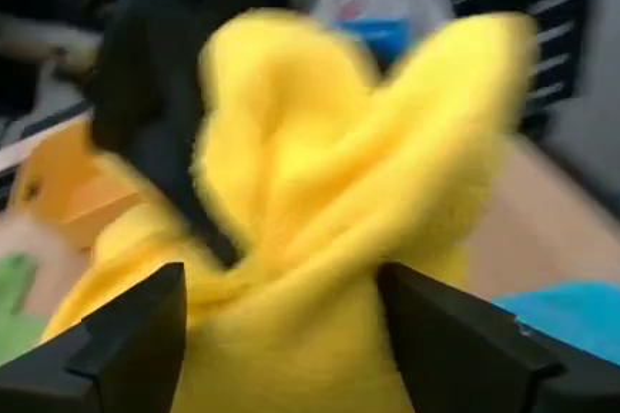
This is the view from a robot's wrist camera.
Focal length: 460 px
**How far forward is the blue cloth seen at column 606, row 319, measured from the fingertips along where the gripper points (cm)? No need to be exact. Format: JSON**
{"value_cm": 12}

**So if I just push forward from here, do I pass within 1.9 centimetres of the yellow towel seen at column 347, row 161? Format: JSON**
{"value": false}

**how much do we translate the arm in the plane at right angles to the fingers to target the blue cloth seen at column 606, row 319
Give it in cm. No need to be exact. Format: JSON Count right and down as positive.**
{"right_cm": 19, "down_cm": 9}

